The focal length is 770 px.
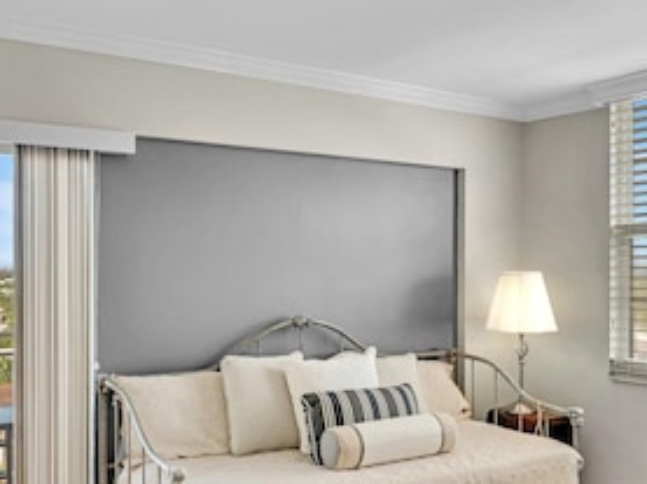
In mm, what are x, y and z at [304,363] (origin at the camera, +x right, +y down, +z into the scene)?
(-81, 576, 3619)

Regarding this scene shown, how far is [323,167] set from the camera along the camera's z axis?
161 inches

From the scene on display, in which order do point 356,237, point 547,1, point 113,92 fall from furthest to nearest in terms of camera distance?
point 356,237 > point 113,92 > point 547,1

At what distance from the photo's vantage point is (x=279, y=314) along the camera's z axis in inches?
155

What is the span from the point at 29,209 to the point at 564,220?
2.87 meters

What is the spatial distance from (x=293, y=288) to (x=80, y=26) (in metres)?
1.54

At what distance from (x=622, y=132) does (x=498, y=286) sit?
107 centimetres

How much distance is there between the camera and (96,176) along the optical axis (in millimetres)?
3480

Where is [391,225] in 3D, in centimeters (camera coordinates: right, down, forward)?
(39, -8, 432)

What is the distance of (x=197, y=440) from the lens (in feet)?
11.2

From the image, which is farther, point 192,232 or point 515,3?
point 192,232

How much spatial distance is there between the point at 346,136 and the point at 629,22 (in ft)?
5.00

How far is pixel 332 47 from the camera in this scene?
3.58 metres

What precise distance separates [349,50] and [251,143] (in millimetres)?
653

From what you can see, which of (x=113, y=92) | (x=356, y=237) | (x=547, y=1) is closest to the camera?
(x=547, y=1)

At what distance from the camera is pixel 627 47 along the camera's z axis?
3.49 metres

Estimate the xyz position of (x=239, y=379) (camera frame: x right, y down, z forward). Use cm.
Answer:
(-38, 63, 353)

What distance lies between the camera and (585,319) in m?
4.28

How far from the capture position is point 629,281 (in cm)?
408

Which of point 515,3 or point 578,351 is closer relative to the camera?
point 515,3

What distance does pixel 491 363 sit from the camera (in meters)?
4.42

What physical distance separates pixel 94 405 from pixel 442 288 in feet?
6.75

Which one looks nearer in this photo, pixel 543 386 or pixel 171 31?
pixel 171 31
